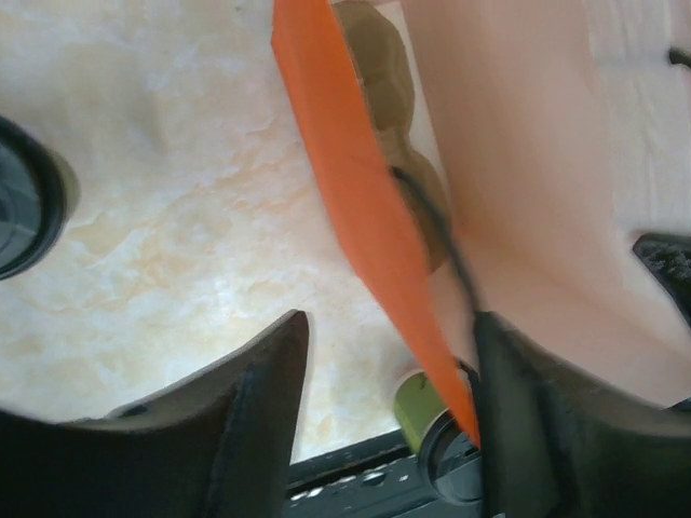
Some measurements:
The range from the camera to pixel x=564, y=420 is 8.2 centimeters.
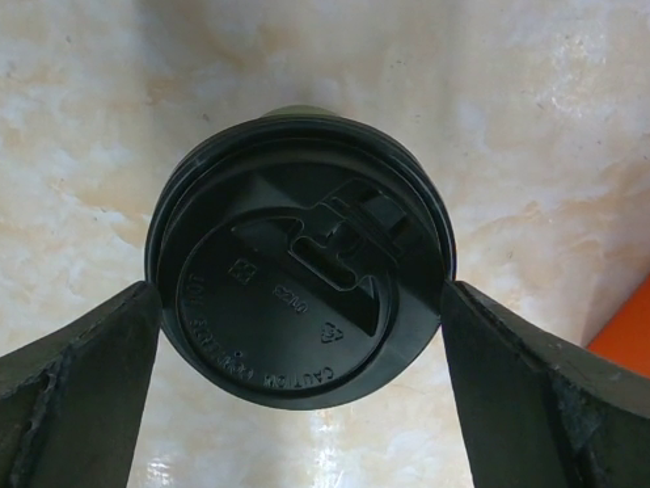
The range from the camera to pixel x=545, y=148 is 26.0 centimeters.
